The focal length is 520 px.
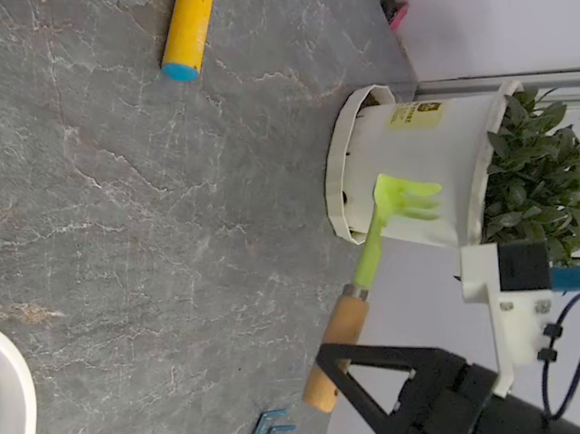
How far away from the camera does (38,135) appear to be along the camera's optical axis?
0.868 ft

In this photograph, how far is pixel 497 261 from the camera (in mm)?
355

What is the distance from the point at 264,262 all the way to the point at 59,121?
10.46 inches

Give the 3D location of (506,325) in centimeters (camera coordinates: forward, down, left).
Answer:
(34.0, 6.0, -11.4)

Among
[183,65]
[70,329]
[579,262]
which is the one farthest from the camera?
[579,262]

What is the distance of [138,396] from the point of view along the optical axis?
0.360 m

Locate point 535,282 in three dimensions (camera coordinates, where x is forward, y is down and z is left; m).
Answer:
(0.348, 0.038, -0.129)

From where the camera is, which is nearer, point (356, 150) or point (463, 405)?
point (463, 405)

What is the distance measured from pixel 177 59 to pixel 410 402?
9.37 inches

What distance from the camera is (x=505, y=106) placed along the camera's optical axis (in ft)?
1.836

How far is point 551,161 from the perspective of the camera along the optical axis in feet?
1.874

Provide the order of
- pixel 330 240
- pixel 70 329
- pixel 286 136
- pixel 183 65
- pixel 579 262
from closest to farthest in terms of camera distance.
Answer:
pixel 70 329 < pixel 183 65 < pixel 286 136 < pixel 579 262 < pixel 330 240

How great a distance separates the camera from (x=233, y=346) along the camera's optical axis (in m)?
0.472

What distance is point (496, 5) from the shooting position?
71.7cm

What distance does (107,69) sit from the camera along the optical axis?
0.307 metres

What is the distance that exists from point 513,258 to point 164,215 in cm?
21.1

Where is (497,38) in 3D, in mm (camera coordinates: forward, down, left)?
(773, -195, -230)

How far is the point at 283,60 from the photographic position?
49.4 centimetres

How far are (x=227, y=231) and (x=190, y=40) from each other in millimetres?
155

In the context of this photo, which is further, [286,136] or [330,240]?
[330,240]

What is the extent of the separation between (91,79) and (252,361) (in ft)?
1.008

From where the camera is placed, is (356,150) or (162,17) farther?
(356,150)

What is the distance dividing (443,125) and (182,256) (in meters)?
0.297
